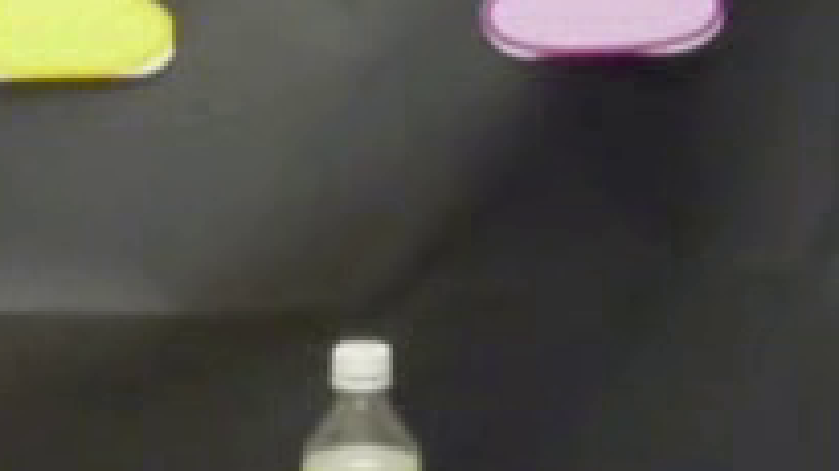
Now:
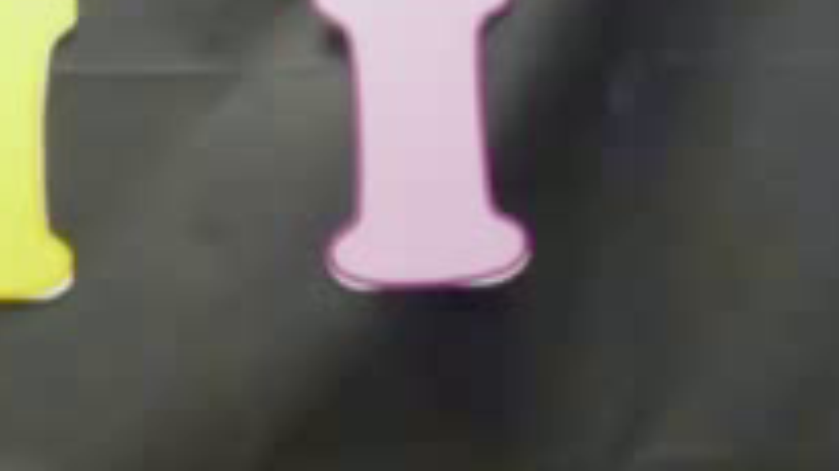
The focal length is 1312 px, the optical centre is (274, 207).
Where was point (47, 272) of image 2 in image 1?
[142, 43]
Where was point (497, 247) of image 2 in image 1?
[685, 8]
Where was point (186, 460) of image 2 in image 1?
[314, 268]
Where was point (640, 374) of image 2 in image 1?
out of view
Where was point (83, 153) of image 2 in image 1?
out of view
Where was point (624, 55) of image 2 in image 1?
out of view
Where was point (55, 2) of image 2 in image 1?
out of view
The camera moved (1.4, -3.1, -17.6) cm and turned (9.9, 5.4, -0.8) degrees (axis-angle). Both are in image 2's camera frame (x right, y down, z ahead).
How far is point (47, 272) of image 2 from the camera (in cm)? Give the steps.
In image 1: (142, 43)
Lens distortion: too large to triangulate
Estimated depth ≈ 106.2 cm
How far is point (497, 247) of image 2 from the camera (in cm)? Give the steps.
In image 1: (685, 8)
Lens distortion: too large to triangulate
Estimated depth ≈ 106.5 cm
